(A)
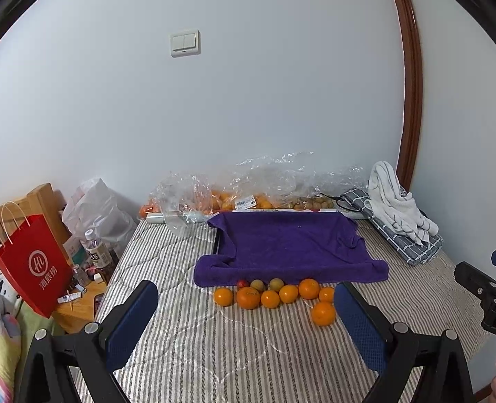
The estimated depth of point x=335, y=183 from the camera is 586 millimetres.
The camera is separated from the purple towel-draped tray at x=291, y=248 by 464 millimetres.
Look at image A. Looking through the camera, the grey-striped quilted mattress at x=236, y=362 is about 239 millimetres away.
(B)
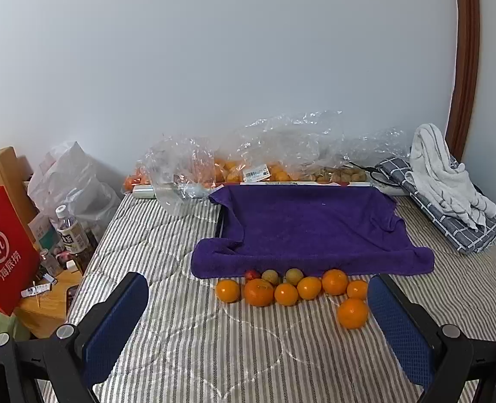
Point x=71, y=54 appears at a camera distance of 508 millimetres.
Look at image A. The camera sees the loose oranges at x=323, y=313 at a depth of 280 millimetres.
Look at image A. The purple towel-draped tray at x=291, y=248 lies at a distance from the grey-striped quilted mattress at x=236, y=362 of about 281 millimetres.
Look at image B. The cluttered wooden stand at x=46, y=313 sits 473 millimetres from the camera.
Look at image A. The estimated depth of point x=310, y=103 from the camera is 594 millimetres.
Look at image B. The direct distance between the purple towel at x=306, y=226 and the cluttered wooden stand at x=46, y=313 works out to 656 millimetres.
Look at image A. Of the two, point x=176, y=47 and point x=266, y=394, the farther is point x=176, y=47.
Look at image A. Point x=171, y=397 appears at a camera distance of 179 millimetres.
